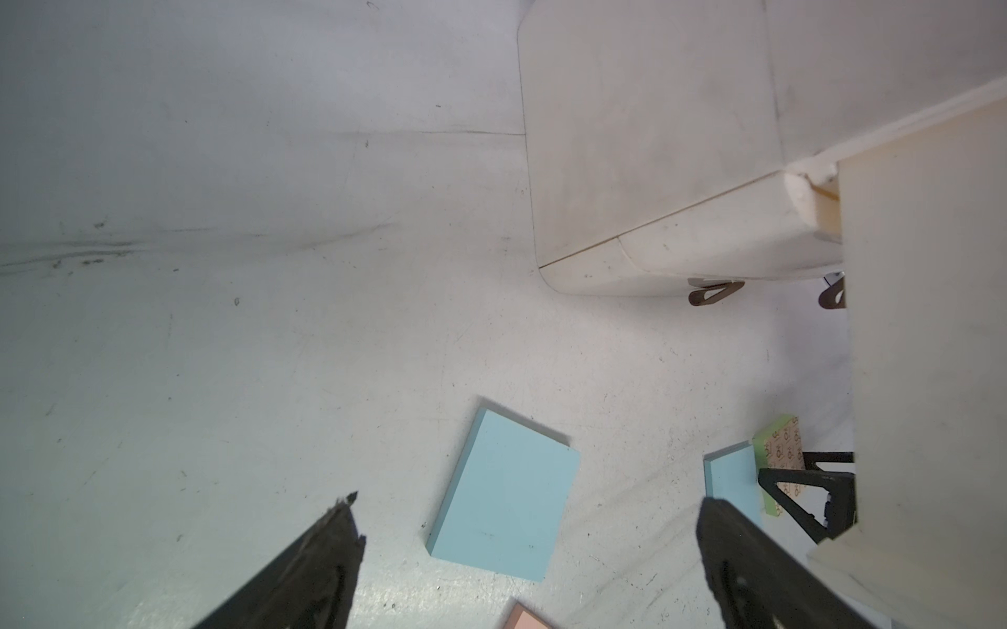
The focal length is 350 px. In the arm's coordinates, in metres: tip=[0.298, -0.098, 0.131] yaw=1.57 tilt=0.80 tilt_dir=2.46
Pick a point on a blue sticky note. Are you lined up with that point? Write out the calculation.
Blue sticky note: pixel (494, 529)
Going straight down, the gripper lands at: (403, 437)
Error right in the image ≈ 0.052 m
Error up in the image ≈ -0.054 m
Image right, in the arm's axes = (cos(yaw), sin(yaw)) = (cos(1.57), sin(1.57)) = (0.001, 1.000)
Image up, in the arm's axes = (-sin(yaw), cos(yaw)) = (-1.000, 0.001)
Move = error right * image right + error up * image up = 0.052 * (0.001, 1.000) + (-0.054) * (-1.000, 0.001) = (0.054, 0.052) m
Target = tip + move = (0.298, -0.098) + (0.054, 0.052) = (0.352, -0.046) m
Distance to move = sqrt(0.054^2 + 0.052^2) = 0.075 m
Lined up (within 0.02 m)? 0.075 >= 0.02, so no
